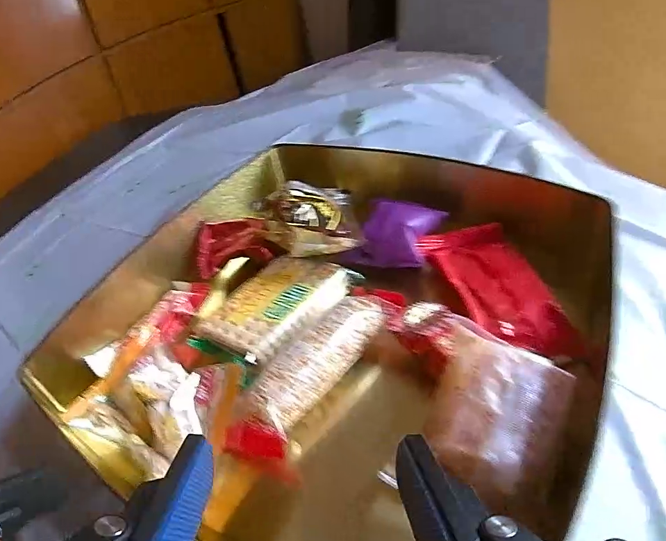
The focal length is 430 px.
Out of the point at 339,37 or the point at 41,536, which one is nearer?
the point at 41,536

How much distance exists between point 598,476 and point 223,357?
8.18 inches

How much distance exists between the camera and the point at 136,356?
0.706ft

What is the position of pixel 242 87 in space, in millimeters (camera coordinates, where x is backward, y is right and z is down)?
(-1267, -279, -599)

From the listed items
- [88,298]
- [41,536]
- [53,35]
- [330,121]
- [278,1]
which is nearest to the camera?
[41,536]

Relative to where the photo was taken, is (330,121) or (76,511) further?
(330,121)

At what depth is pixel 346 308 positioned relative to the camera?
0.730ft

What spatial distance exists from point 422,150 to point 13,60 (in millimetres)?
892

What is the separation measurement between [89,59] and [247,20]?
1.834 ft

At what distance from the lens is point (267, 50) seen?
130.0cm

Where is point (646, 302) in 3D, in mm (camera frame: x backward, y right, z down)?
(-246, 227, 14)

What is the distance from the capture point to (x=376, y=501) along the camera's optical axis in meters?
0.166

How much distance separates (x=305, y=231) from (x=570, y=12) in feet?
2.885

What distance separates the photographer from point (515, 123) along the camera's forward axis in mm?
481

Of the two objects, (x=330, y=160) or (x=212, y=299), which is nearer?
(x=212, y=299)

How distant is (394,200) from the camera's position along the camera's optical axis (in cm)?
33.5

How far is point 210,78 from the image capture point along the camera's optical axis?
115.5 centimetres

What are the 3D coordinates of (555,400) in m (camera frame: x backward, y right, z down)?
(-0.147, 0.090, 0.048)

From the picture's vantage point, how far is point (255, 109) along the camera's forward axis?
2.132 feet

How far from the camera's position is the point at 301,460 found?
188mm

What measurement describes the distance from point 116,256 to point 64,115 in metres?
0.701

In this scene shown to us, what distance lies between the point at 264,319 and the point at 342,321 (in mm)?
42

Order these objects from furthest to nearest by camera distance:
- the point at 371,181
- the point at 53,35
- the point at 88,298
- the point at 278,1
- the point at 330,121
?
the point at 278,1, the point at 53,35, the point at 330,121, the point at 371,181, the point at 88,298
